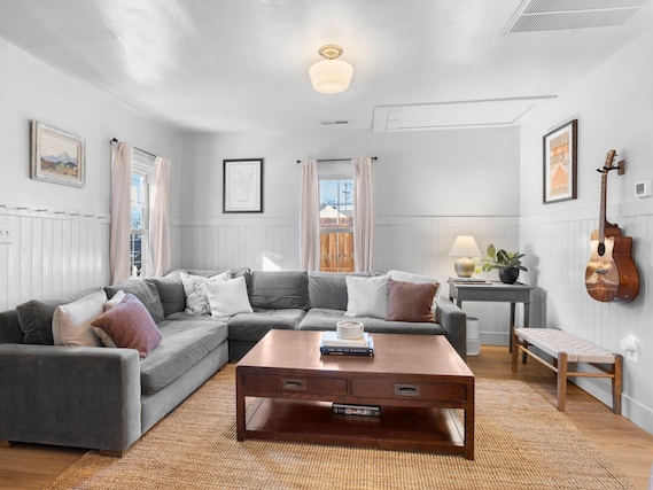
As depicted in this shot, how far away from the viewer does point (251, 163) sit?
4528mm

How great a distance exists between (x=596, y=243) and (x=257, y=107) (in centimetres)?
303

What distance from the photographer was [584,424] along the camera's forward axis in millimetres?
2464

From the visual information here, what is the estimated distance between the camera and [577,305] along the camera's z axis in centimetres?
313

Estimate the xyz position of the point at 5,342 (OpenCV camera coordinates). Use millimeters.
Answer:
(-1954, 593, 2203)

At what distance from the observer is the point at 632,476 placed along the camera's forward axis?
1.91m

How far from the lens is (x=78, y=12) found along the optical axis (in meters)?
2.03

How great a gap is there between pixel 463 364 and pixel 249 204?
314 centimetres

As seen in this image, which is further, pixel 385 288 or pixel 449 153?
pixel 449 153

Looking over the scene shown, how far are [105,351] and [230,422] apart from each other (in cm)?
87

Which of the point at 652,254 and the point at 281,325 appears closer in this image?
the point at 652,254

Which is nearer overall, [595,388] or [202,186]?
[595,388]

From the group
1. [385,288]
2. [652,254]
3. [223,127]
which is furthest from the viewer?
[223,127]

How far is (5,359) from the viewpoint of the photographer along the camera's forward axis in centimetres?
198

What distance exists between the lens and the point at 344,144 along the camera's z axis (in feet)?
14.6

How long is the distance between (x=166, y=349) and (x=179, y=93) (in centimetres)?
220

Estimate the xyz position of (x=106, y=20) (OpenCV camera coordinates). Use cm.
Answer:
(-127, -130, 212)

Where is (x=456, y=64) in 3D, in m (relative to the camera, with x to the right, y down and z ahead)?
(0.94, -1.32, 2.79)

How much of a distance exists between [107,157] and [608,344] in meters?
4.27

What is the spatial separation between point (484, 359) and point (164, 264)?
347cm

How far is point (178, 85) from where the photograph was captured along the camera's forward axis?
309 centimetres

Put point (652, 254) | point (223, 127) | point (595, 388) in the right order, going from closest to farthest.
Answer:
point (652, 254) < point (595, 388) < point (223, 127)

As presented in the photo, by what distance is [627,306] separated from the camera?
257cm
